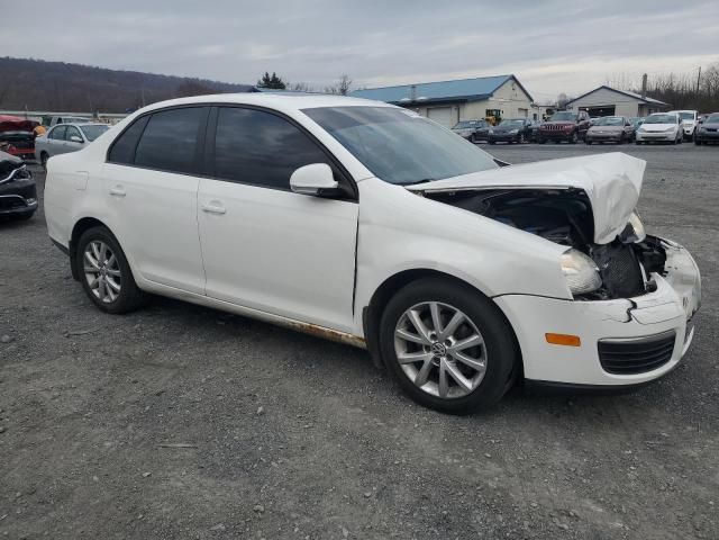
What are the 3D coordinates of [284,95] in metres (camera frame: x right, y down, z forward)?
(-0.53, -1.24, 4.23)

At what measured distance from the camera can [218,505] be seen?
251cm

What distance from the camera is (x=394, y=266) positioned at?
316 centimetres

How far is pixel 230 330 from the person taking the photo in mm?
4500

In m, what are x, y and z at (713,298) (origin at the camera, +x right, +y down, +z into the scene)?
(2.94, 0.24, 4.94)

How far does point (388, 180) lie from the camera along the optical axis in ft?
11.1

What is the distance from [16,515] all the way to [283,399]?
1404 millimetres

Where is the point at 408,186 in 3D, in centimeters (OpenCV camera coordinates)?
(28, -47, 336)

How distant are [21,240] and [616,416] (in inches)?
305

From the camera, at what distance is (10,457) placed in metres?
2.87

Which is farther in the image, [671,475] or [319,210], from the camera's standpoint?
[319,210]

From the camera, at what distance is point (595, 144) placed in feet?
98.7

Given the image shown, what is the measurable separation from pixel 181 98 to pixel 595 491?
3.75 metres

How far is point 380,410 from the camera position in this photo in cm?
329

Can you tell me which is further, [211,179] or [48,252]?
[48,252]

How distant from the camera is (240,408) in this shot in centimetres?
332

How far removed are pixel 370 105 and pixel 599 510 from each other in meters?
2.96

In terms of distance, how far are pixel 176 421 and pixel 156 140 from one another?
2173mm

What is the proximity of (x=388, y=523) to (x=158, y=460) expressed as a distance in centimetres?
116

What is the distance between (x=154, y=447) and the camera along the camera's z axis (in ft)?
9.68

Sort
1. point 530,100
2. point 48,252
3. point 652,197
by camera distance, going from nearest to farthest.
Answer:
point 48,252
point 652,197
point 530,100

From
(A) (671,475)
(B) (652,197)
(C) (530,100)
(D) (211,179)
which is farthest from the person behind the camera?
(C) (530,100)

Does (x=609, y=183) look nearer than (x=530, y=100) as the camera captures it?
Yes
